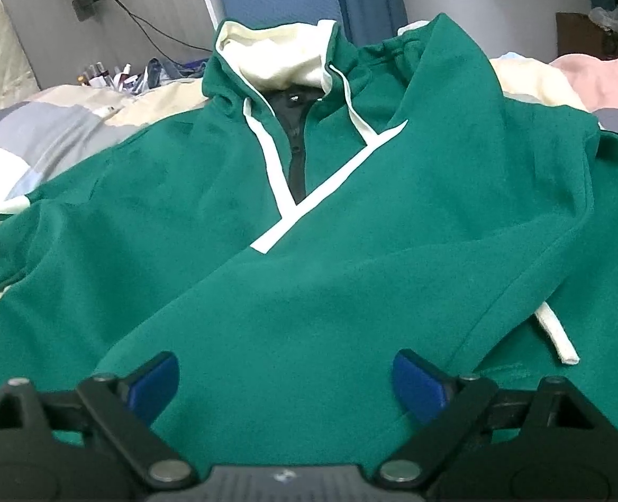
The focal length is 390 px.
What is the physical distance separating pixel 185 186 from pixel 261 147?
0.278ft

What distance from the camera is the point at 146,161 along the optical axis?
0.413 m

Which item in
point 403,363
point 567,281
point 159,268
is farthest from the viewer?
point 159,268

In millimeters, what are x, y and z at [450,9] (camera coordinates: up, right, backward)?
(1233, 735, -1636)

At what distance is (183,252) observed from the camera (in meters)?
0.297

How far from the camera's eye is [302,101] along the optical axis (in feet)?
1.427

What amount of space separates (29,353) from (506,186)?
13.24 inches

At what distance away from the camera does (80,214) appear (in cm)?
31.3

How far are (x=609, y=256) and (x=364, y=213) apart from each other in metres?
0.158

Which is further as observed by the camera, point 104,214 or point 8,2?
point 8,2

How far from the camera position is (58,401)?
0.075m

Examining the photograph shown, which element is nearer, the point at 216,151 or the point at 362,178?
the point at 362,178

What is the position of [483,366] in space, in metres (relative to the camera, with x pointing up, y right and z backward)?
(-0.050, 0.078, -0.157)

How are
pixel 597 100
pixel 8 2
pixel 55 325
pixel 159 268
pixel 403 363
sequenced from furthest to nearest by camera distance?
pixel 8 2, pixel 597 100, pixel 159 268, pixel 55 325, pixel 403 363

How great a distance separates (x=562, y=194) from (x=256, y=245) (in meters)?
0.198

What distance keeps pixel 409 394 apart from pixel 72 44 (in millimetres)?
1428

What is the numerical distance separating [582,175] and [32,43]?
1.330 meters

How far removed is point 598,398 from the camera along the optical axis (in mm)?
127

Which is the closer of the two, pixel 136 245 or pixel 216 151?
pixel 136 245

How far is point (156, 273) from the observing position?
11.10 inches

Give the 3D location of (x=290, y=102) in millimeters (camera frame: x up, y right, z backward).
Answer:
(175, -20, -439)

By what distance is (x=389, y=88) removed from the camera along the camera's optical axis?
0.387 meters

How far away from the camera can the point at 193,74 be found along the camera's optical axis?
3.643 feet
